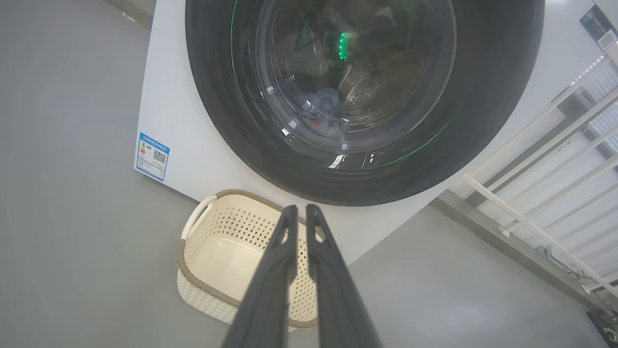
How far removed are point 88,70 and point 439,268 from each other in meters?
1.505

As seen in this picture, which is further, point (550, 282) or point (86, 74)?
point (550, 282)

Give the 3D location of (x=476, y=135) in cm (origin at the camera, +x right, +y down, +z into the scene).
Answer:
(25.0, -7.3, 34.7)

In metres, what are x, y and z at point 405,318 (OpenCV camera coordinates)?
(0.312, 0.430, 0.751)

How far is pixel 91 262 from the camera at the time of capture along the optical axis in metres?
0.405

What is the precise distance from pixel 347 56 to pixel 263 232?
42.9cm

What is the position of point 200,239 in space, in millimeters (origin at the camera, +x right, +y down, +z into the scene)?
(-240, 120, 521)

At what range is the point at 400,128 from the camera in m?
0.418

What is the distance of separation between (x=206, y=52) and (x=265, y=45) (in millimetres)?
99

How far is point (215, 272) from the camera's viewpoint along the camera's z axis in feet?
1.709

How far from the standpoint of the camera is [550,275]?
4.086 feet

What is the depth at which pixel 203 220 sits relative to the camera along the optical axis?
46.3 centimetres

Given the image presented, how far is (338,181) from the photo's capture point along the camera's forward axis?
1.492ft

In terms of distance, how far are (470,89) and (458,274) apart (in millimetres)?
1001

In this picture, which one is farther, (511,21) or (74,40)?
(74,40)

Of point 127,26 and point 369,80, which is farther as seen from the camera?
point 127,26

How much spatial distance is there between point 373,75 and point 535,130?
1126 millimetres

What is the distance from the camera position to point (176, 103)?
18.96 inches

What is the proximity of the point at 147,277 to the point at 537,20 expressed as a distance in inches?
28.15

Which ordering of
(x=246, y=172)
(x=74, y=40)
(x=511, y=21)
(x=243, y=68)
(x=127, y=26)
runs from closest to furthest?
1. (x=511, y=21)
2. (x=243, y=68)
3. (x=246, y=172)
4. (x=74, y=40)
5. (x=127, y=26)

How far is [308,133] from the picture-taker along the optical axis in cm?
47.3

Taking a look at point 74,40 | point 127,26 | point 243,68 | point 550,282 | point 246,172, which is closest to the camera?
point 243,68

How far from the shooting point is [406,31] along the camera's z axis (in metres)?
0.355
